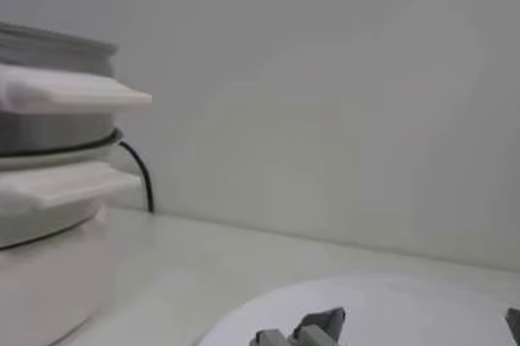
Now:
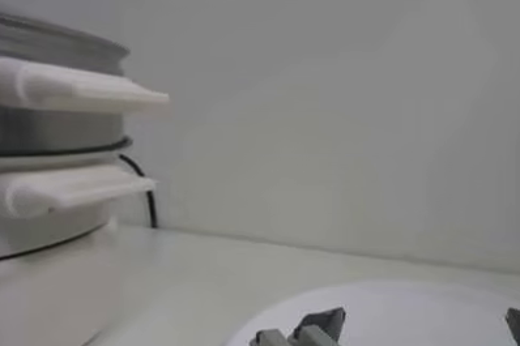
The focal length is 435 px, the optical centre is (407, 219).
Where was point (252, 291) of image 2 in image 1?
[240, 280]
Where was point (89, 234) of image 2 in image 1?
[78, 226]
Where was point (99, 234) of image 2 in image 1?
[88, 225]
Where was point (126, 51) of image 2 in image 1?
[113, 49]
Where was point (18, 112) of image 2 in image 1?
[3, 115]
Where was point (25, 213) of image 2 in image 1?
[10, 211]
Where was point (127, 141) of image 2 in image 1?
[116, 136]
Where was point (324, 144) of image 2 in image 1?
[318, 135]
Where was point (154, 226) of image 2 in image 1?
[151, 210]
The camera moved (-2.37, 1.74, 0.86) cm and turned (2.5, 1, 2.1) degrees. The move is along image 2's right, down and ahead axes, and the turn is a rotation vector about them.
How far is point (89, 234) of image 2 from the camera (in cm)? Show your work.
Match in image 1: (78, 226)
Lens distortion: small
Corrected for the turn = (78, 226) rotated by (-2.5, -1, -2.1) degrees = (66, 258)
Disparity in y = 258 - 234 = 24 px
Pixels from centre = 258 - 219 = 39 px
Depth = (focal length × move down - pixels from centre × move ahead) / disparity = (435 × 1.74 - 39 × 0.86) / 24 = (756.9 - 33.54) / 24 = 723.36 / 24 = 30.1 cm
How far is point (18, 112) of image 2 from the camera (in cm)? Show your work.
Match in image 1: (3, 115)
Lens distortion: small
Corrected for the turn = (3, 115) rotated by (-2.5, -1, -2.1) degrees = (-11, 148)
Disparity in y = 148 - 112 = 36 px
Pixels from centre = 148 - 219 = -71 px
Depth = (focal length × move down - pixels from centre × move ahead) / disparity = (435 × 1.74 - (-71) × 0.86) / 36 = (756.9 - (-61.06)) / 36 = 817.96 / 36 = 22.7 cm
